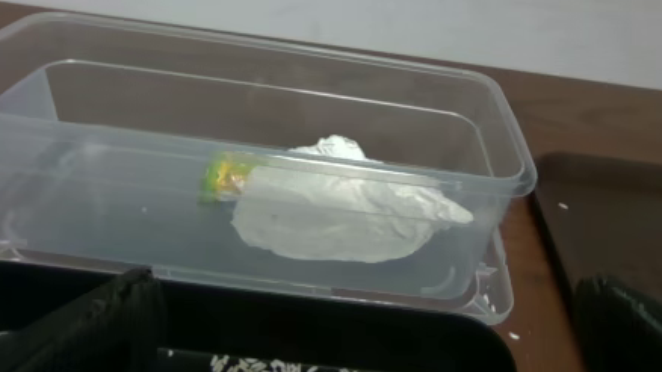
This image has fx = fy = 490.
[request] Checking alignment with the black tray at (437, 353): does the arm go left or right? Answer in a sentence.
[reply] To bring the tool in line with the black tray at (437, 353), nudge it right.
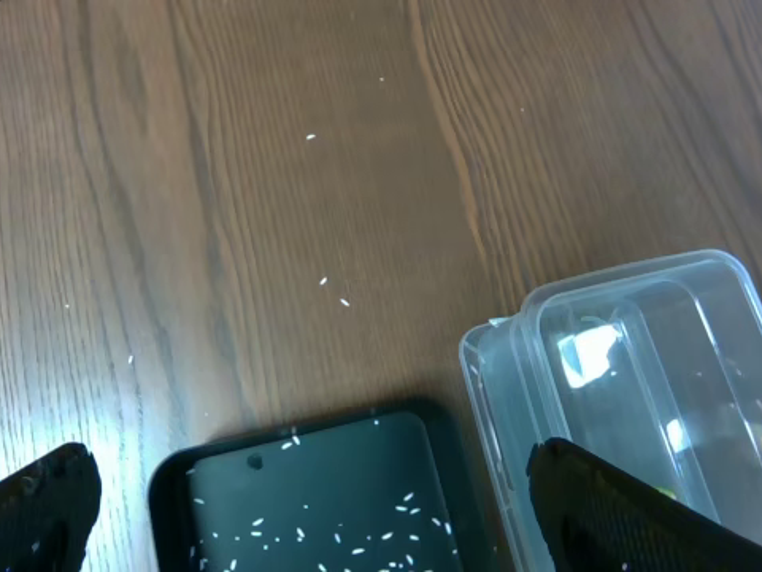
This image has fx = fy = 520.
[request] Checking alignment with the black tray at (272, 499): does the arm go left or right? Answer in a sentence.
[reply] To bring the tool in line with the black tray at (272, 499), nudge it left.
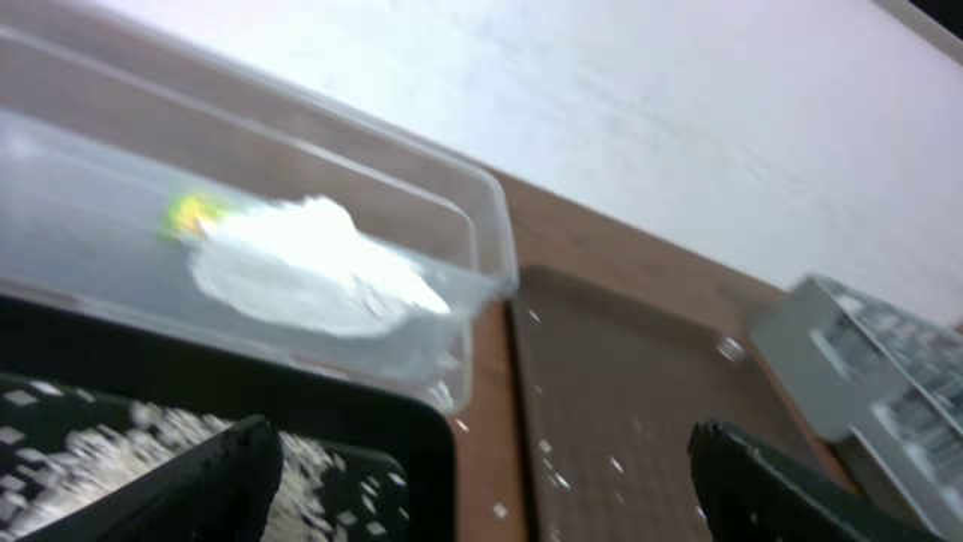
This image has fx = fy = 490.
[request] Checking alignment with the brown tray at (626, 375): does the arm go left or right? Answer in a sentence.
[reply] To bring the tool in line with the brown tray at (626, 375), nudge it right.
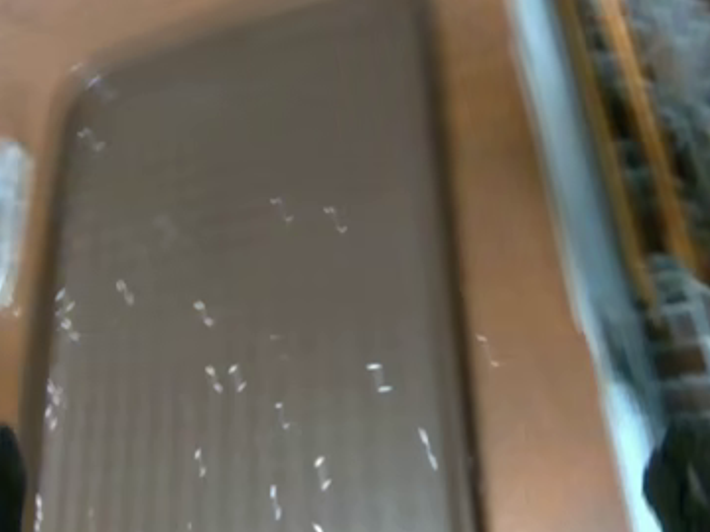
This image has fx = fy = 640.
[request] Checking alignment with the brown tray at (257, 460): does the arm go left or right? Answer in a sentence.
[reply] To bring the tool in line with the brown tray at (257, 460), nudge it left.
